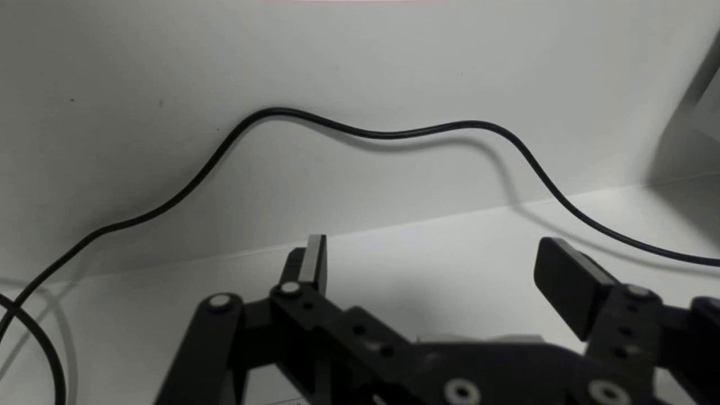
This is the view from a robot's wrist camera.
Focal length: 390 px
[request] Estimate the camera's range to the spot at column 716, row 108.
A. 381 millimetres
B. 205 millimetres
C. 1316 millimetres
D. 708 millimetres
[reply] A. 381 millimetres
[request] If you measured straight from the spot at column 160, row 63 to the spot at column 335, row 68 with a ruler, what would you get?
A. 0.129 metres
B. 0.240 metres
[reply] A. 0.129 metres
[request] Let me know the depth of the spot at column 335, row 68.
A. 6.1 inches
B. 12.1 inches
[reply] B. 12.1 inches
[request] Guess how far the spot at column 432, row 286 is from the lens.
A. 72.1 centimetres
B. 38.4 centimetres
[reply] B. 38.4 centimetres
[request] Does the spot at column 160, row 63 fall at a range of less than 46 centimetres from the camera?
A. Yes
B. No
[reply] A. Yes
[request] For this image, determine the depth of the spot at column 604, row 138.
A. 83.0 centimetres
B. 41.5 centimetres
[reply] B. 41.5 centimetres
